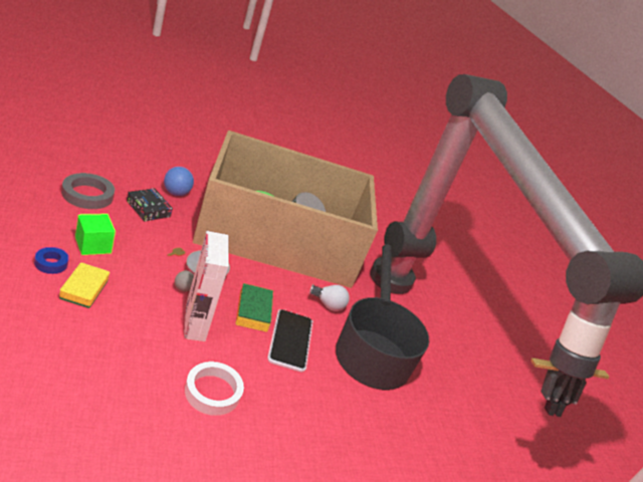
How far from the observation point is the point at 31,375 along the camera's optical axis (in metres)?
1.004

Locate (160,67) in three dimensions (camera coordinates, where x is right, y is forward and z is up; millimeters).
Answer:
(-552, 2149, 593)

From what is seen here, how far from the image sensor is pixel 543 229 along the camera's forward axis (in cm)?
208.5

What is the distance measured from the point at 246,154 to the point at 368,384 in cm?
66.2

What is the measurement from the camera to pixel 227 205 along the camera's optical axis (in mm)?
1361

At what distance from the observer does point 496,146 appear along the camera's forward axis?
47.09 inches

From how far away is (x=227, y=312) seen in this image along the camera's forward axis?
1.270 metres

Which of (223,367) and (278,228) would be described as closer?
(223,367)

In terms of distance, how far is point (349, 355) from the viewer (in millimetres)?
1225

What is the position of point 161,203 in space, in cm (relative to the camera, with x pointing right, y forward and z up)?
(-37.1, 145.4, 8.7)

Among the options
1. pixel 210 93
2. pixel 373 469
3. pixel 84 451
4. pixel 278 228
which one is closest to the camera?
pixel 84 451

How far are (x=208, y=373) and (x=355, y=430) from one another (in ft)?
0.923

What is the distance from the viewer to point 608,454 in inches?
50.97

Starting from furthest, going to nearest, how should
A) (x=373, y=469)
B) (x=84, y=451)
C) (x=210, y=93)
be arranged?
(x=210, y=93) → (x=373, y=469) → (x=84, y=451)

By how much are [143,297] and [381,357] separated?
0.475 metres

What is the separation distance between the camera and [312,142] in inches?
81.10

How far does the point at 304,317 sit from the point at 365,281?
0.246 meters

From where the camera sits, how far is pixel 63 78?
6.096ft

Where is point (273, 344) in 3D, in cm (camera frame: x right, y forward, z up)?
(-9.3, 122.6, -20.2)

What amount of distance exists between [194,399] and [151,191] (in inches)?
23.90

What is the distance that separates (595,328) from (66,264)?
95.6 centimetres

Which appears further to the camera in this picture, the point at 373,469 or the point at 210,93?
the point at 210,93
